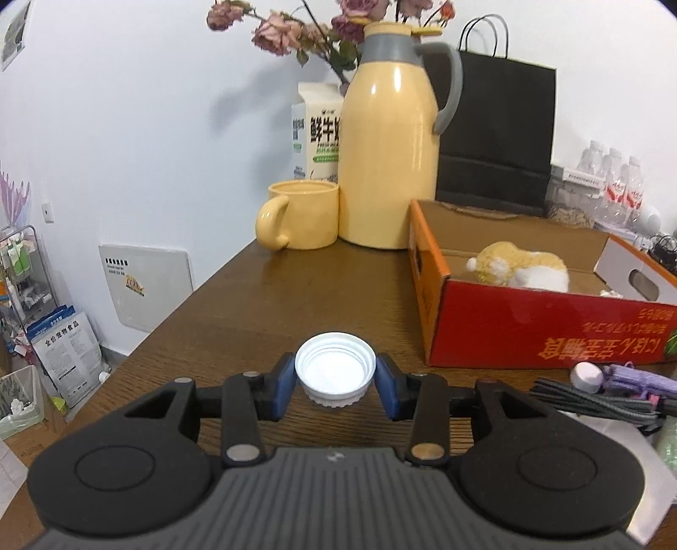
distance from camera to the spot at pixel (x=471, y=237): 386 millimetres
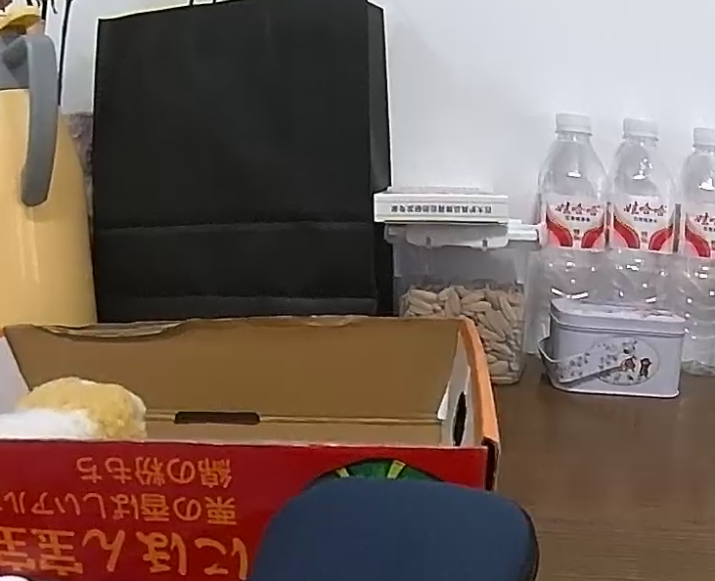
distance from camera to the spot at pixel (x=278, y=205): 592 millimetres
